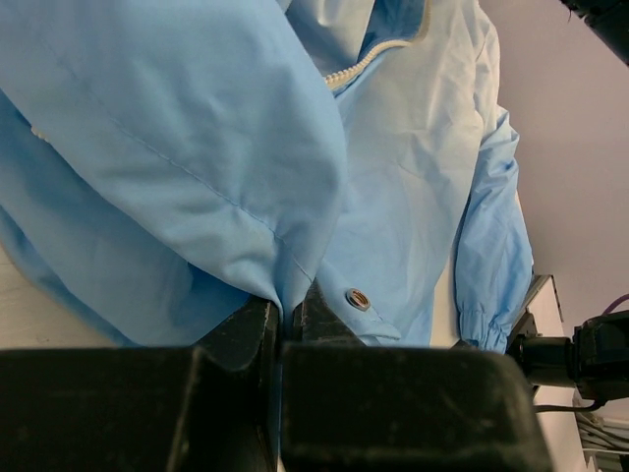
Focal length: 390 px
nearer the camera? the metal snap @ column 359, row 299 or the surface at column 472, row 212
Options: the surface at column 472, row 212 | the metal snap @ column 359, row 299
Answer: the metal snap @ column 359, row 299
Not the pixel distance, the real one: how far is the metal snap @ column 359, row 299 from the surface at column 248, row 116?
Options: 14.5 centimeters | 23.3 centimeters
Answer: 14.5 centimeters
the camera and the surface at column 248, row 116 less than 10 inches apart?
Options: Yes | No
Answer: Yes
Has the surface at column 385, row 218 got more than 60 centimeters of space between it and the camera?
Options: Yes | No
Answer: No
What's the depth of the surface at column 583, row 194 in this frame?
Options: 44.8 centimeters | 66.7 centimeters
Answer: 66.7 centimeters
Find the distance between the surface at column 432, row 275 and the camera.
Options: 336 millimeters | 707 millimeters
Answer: 336 millimeters
